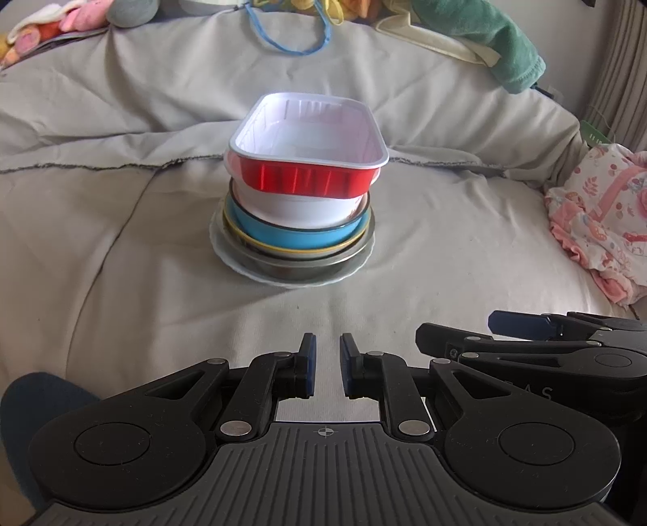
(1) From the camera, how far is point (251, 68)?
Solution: Approximately 51.3 cm.
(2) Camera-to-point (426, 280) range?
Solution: About 36.9 cm.
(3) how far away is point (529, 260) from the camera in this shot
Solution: Looks like 44.0 cm.
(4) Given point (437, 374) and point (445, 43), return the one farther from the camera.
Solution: Point (445, 43) is farther.
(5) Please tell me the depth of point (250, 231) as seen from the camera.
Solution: Estimated at 27.2 cm.
